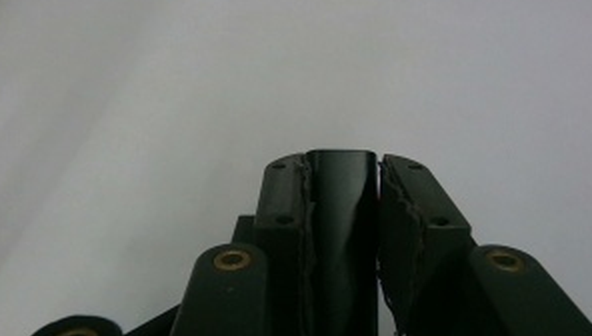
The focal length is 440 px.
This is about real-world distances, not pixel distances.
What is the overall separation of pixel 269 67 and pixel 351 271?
10.4 cm

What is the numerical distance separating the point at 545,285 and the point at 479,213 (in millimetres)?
78

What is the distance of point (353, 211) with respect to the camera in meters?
0.092

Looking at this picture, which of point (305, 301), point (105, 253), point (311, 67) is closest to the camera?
point (305, 301)

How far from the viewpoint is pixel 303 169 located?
97 millimetres

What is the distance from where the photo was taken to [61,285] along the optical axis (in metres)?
0.134

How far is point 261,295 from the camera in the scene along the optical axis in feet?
0.206

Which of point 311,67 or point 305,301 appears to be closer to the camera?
point 305,301

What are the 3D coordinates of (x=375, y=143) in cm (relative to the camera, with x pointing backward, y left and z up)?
(-15.2, -2.8, 0.9)

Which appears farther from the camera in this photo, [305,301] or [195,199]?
[195,199]

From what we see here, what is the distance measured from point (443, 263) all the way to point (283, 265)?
28mm

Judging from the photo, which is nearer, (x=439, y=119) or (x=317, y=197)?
(x=317, y=197)

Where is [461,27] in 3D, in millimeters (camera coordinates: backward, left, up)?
(-176, -67, 57)

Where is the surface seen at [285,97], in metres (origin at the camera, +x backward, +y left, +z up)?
(-0.163, 0.004, 0.026)

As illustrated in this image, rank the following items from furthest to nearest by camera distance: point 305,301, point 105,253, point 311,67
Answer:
point 311,67 > point 105,253 > point 305,301

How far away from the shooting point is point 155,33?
0.182 meters

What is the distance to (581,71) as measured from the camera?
0.535 ft

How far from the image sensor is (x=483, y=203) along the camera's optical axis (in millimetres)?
140

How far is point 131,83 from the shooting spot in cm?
17.0

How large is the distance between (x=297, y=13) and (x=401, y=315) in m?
0.139

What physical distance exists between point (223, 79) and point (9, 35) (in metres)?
0.097

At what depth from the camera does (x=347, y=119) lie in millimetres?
158

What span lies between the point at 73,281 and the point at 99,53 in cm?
9.3
